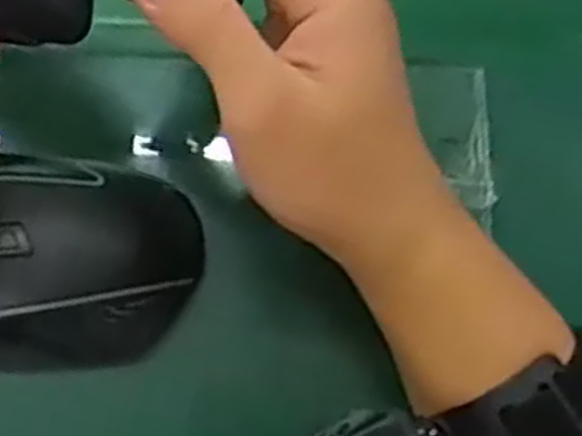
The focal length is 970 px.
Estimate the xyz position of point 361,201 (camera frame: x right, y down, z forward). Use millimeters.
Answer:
(22, -5, 312)

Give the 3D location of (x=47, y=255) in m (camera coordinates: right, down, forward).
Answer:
(-0.088, 0.014, 0.343)

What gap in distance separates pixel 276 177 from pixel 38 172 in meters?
0.10

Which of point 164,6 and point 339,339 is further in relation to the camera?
point 339,339

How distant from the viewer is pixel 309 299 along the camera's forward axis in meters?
0.38

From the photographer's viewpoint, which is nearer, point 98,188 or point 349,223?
point 349,223

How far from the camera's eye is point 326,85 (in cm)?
29.6

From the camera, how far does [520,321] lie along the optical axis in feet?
1.04

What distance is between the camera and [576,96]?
0.78m

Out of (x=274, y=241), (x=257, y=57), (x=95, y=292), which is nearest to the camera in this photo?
(x=257, y=57)

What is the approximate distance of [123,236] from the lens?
0.34 meters

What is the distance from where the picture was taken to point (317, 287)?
381 mm

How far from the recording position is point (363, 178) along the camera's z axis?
12.17 inches

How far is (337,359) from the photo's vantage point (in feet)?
1.22

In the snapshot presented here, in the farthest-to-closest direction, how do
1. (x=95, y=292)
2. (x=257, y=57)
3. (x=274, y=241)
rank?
(x=274, y=241), (x=95, y=292), (x=257, y=57)

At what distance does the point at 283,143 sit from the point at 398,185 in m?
0.04

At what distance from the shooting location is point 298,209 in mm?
311

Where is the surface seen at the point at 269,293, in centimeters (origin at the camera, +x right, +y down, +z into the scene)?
(-0.9, 3.0, 38.6)

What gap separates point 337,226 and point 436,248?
0.03 m

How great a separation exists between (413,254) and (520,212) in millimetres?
493

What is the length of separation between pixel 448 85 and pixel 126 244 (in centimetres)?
15.9

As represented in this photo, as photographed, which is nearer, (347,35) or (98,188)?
(347,35)

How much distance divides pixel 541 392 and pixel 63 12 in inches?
7.50
